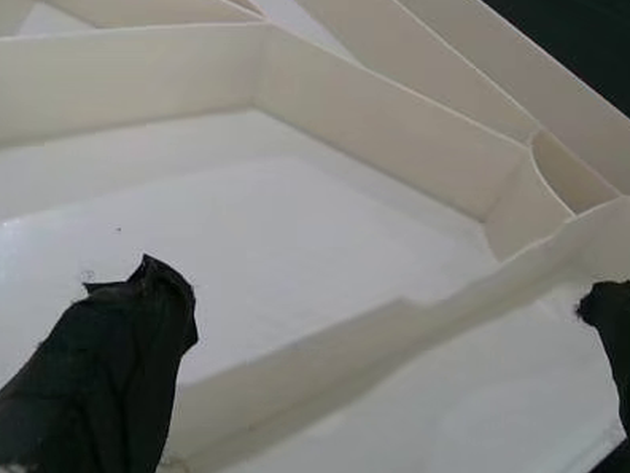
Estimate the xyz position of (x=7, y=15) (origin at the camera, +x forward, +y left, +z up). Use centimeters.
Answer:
(22.8, 10.7, 7.7)

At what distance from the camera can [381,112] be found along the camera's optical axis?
240mm

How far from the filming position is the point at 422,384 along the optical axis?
0.183 metres

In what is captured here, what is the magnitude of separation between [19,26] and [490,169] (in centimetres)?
18.0

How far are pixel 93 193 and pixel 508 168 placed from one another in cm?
14.3

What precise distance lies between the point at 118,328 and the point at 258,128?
0.177 metres

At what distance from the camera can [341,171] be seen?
24.4 centimetres

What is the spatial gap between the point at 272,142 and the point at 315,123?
1.9 centimetres

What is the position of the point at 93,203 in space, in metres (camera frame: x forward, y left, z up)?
(0.193, 0.065, 0.010)

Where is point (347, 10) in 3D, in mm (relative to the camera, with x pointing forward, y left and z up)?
(295, -15, 105)

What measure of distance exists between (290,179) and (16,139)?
8.7 centimetres

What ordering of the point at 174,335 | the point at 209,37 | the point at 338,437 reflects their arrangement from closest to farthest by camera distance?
the point at 174,335, the point at 338,437, the point at 209,37

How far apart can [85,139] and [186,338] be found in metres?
0.128

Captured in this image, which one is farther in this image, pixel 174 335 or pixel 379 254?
pixel 379 254

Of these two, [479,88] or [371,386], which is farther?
[479,88]

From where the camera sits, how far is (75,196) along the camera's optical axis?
193mm

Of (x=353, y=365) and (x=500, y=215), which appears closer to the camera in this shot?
(x=353, y=365)

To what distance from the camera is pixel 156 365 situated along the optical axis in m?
0.089

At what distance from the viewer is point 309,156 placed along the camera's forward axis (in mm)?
243

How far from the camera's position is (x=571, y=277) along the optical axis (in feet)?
0.781

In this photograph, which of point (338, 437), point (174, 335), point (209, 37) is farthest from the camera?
point (209, 37)

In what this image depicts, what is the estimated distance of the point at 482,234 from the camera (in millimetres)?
242

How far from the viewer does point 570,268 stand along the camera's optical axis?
0.237m
